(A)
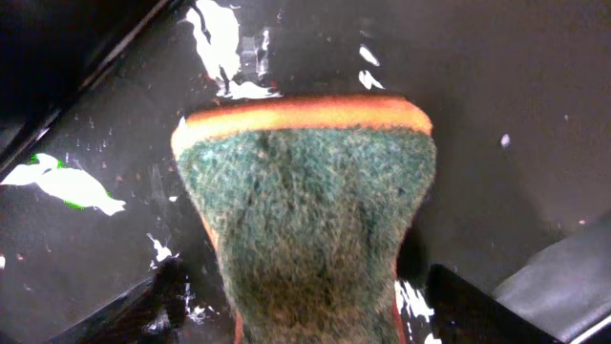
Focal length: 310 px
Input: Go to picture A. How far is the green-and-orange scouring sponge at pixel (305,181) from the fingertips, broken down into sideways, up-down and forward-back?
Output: 0.1 centimetres right, then 3.8 centimetres up, then 0.5 centimetres back.
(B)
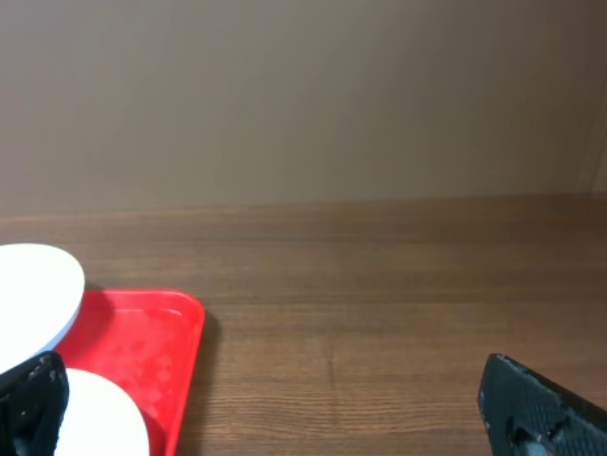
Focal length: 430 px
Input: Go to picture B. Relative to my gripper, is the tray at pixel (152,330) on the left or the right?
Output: Left.
